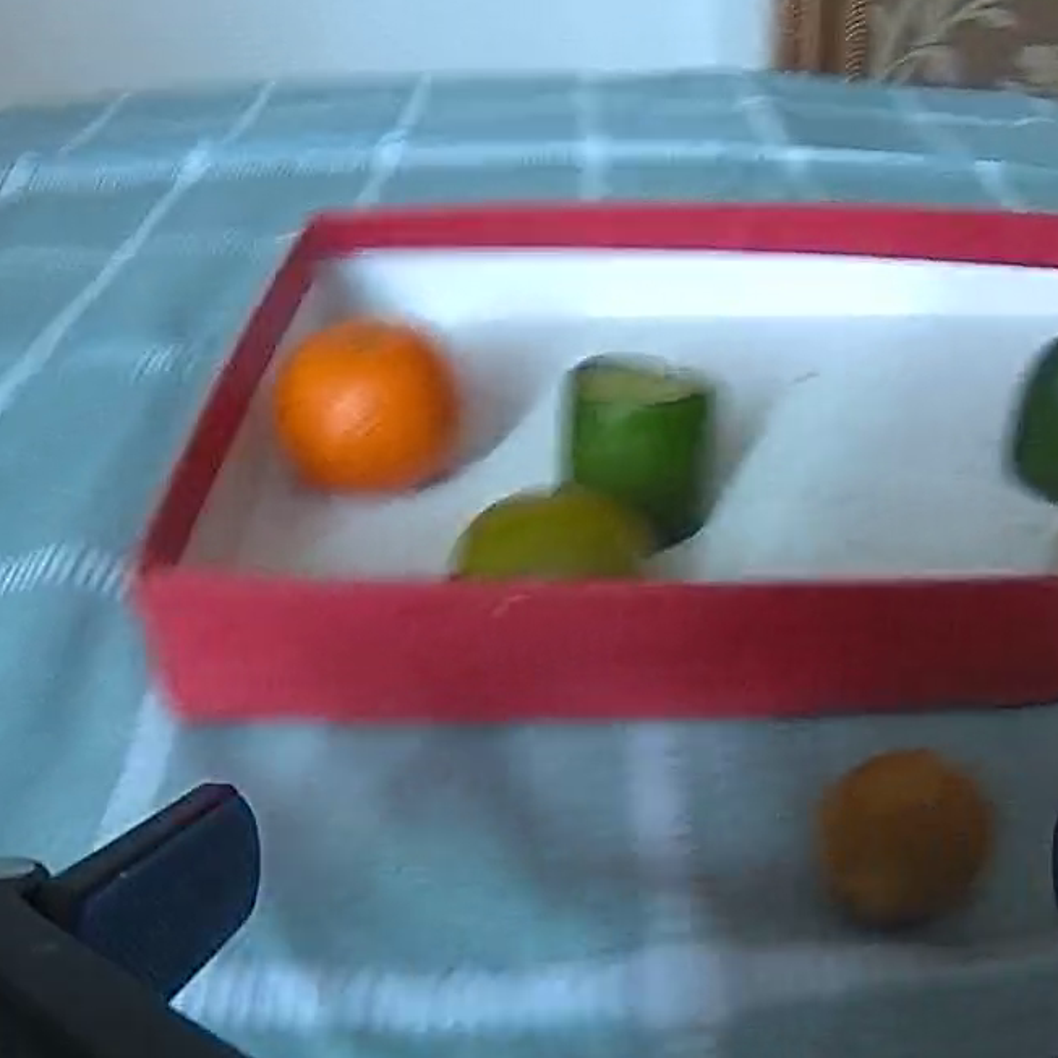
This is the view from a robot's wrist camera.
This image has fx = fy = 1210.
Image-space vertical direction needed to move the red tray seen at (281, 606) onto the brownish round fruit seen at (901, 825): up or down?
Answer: down
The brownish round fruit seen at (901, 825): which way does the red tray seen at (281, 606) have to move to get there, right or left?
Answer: right
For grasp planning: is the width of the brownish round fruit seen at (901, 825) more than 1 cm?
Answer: yes
